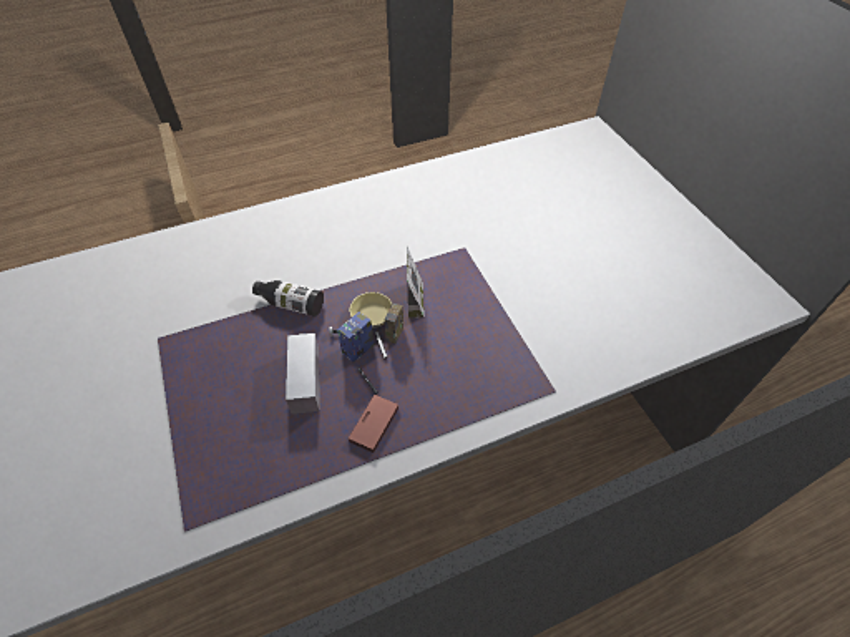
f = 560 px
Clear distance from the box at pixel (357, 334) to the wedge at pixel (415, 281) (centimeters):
10
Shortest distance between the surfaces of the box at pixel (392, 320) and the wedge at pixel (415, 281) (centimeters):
3
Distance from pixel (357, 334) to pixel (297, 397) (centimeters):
16
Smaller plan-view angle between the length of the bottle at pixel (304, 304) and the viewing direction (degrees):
72
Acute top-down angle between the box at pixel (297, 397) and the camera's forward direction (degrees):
7
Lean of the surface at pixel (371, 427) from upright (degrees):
89
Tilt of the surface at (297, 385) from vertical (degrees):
90
